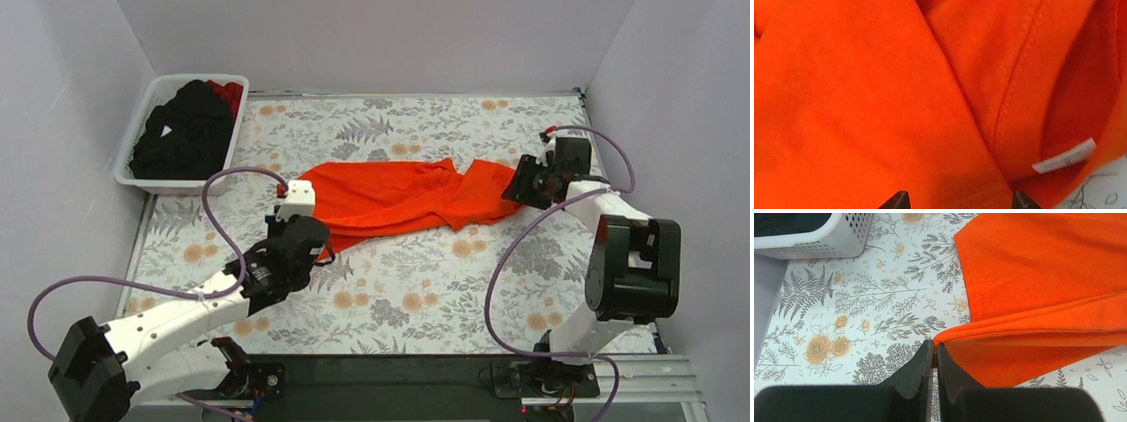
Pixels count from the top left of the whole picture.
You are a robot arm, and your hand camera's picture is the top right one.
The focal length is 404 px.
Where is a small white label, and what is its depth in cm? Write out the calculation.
Pixel: (1064, 156)
Endpoints: (1037, 172), (1096, 145)
Span in the image = √((1096 − 1037)² + (172 − 145)²) = 65 px
True span ≈ 2.6 cm
Distance = focal length × true span / span in the image = 404 × 2.6 / 65 = 16.2 cm
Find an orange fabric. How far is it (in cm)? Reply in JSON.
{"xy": [891, 72], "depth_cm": 17.4}
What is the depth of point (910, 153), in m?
0.176
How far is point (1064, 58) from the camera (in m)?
0.145
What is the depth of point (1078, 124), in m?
0.157
